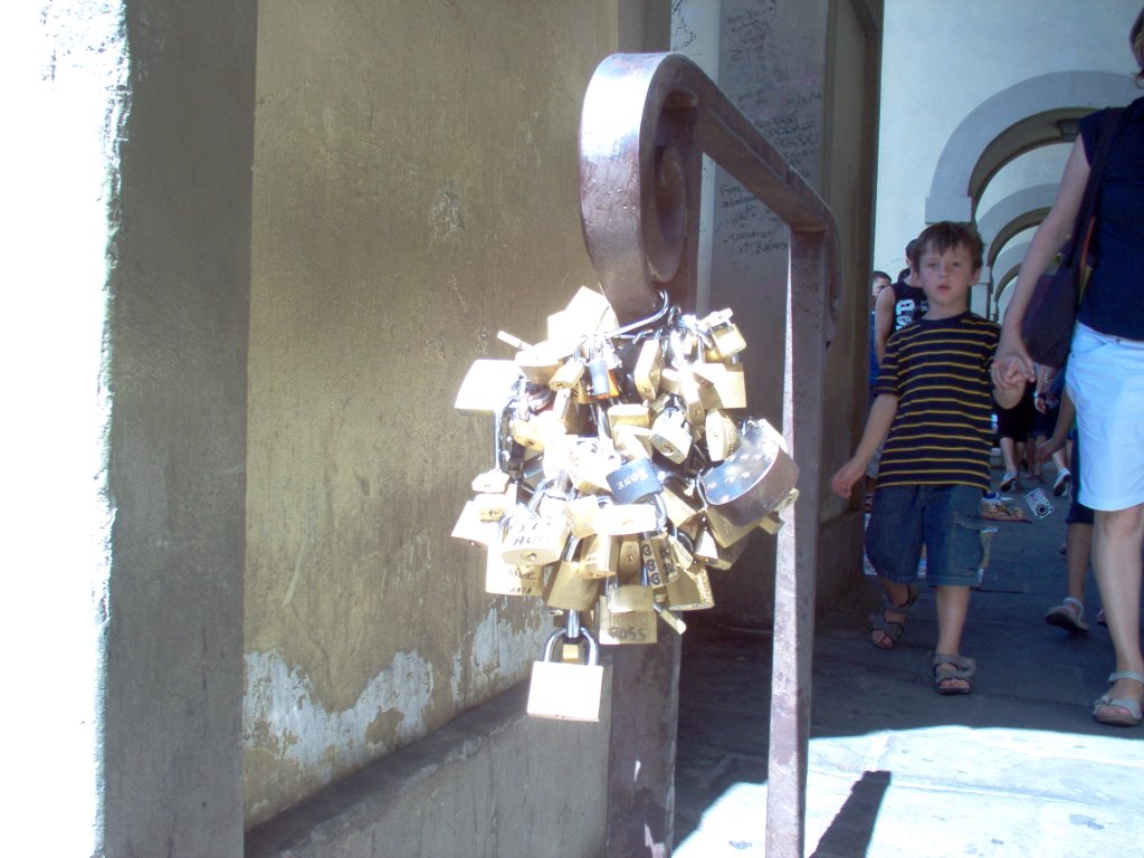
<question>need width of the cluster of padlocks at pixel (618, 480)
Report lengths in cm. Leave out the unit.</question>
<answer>23.8</answer>
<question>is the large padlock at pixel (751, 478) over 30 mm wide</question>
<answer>yes</answer>
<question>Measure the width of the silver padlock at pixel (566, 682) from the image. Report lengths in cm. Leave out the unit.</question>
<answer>5.0</answer>
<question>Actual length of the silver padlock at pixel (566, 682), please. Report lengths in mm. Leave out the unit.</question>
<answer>74</answer>
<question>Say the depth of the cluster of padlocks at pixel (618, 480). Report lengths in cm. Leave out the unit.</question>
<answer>112.4</answer>
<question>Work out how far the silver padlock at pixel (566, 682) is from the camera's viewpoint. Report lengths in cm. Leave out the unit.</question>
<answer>114.5</answer>
